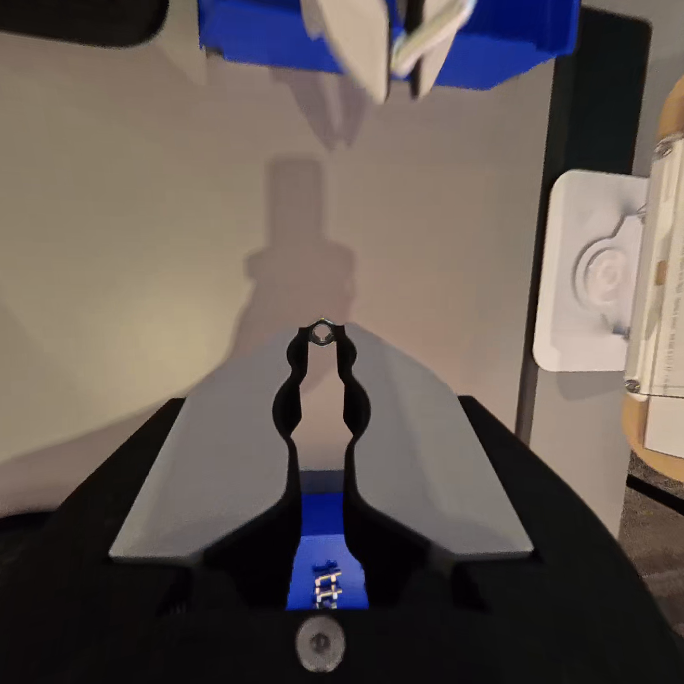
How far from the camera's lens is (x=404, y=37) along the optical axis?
0.471 ft

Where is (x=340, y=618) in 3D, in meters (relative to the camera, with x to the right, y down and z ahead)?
(0.000, 0.035, 0.052)

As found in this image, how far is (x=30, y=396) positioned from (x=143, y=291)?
0.14 meters

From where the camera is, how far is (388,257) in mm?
441

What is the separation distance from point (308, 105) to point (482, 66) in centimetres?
15.8

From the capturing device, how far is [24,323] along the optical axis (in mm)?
362

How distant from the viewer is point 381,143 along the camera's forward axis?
1.389ft

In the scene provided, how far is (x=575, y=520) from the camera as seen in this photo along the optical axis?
0.229 feet

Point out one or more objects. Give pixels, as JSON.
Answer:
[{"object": "small silver hex nut", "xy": [321, 332]}]

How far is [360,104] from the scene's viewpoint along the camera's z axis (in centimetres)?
41.3

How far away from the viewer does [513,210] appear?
1.544ft

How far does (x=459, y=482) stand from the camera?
7.6 centimetres

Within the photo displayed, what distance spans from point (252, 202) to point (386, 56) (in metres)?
0.28

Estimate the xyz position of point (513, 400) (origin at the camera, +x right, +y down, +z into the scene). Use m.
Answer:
(0.203, 0.070, 0.504)

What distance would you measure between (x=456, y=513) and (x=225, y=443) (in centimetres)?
4.5
